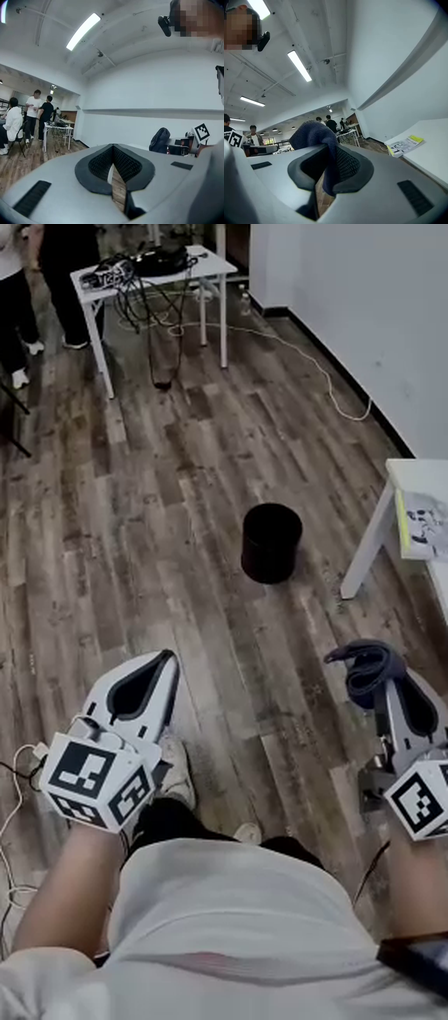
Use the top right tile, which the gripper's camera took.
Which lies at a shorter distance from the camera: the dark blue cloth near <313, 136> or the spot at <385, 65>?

The dark blue cloth near <313, 136> is the nearer one.

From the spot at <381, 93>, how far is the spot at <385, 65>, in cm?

About 66.4 cm.

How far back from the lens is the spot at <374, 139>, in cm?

That's 231.5 cm.

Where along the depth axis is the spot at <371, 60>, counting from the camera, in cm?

97.4 cm, roughly.

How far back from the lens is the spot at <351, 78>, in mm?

I'd estimate 2236 mm.

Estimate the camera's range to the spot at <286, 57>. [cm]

Its depth is about 140.9 cm.

